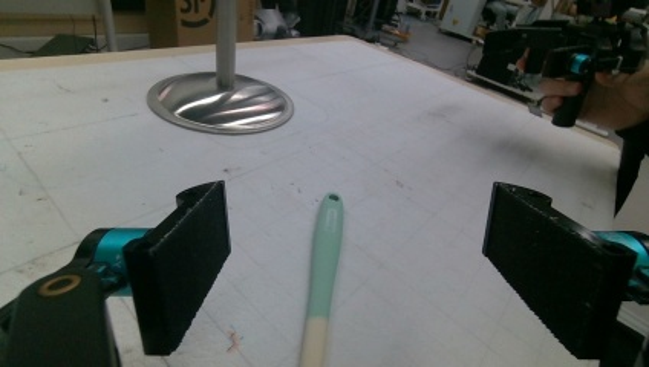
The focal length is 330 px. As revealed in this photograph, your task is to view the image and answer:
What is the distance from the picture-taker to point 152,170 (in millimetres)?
245

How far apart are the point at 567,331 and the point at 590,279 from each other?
1.4 cm

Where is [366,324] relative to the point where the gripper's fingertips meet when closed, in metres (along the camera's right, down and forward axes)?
(0.013, 0.069, 0.065)

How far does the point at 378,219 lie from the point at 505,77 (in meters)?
3.23

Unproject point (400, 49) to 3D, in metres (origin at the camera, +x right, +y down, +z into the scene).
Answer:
(0.810, -1.437, 3.553)

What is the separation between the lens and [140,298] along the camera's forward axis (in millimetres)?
63

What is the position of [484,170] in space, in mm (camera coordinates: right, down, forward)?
(168, -14, 348)

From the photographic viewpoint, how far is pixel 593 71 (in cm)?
30.7

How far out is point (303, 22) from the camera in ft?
9.63

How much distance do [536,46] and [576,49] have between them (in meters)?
0.04

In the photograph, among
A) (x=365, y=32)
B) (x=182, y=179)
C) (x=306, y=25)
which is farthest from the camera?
(x=365, y=32)

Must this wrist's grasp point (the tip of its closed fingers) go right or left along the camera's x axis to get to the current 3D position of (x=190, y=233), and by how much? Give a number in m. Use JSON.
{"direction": "left", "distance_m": 0.040}

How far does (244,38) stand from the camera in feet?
6.63

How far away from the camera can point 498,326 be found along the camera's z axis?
0.638 ft

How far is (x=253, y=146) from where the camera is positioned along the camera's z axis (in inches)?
11.78

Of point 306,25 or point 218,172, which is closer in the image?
point 218,172

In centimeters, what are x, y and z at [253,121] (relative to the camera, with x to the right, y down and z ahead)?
(-7.1, -6.1, 32.9)

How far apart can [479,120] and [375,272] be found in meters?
0.35

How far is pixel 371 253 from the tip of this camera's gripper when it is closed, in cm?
11.7

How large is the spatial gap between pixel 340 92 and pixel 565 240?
1.323ft

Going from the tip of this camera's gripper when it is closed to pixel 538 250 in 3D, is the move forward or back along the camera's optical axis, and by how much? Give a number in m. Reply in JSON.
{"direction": "back", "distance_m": 0.035}

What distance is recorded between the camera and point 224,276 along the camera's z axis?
0.18 meters

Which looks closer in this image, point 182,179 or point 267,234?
point 267,234

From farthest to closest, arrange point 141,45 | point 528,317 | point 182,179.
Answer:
point 141,45
point 182,179
point 528,317

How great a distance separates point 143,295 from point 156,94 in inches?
12.72

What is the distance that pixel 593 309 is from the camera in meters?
0.06

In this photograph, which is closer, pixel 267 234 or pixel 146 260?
pixel 146 260
